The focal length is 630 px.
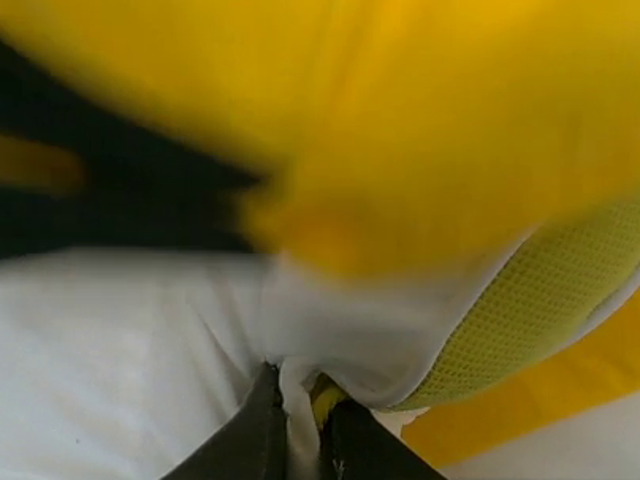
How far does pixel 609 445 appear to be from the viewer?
0.694 ft

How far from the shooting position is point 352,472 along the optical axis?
3.21 inches

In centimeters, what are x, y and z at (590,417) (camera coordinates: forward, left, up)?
(21.6, -9.5, -6.3)

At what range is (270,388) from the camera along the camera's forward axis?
0.125 m

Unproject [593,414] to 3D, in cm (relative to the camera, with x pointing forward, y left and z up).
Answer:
(21.6, -9.6, -6.1)

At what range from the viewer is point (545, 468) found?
22.0 centimetres

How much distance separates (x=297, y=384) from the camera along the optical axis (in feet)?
0.423

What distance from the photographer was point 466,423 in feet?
0.759

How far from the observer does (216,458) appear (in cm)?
8.8

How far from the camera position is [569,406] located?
0.719 ft

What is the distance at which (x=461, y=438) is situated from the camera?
0.231 metres
